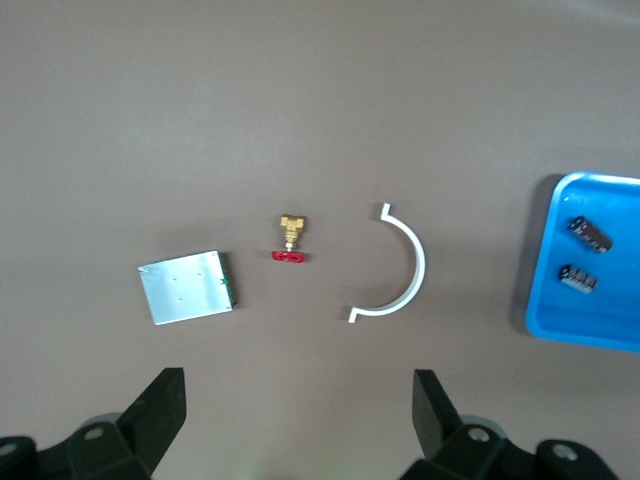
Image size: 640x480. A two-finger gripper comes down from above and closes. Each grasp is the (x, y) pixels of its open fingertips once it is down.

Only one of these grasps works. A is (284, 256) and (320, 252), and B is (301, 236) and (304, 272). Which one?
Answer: B

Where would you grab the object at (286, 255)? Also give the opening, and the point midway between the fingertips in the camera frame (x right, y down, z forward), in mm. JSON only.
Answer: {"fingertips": [[288, 264], [291, 243]], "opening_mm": 35, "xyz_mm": [-53, 15, 620]}

